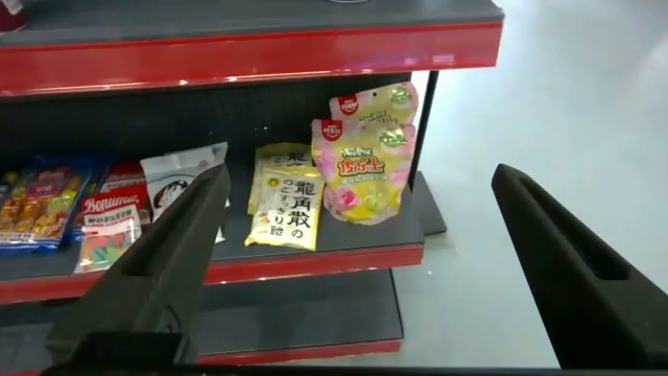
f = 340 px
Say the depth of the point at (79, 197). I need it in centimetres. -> Somewhere near 68.8 centimetres.
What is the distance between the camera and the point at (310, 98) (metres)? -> Its depth is about 0.710 metres.
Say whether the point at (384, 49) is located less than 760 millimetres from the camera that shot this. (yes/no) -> Yes
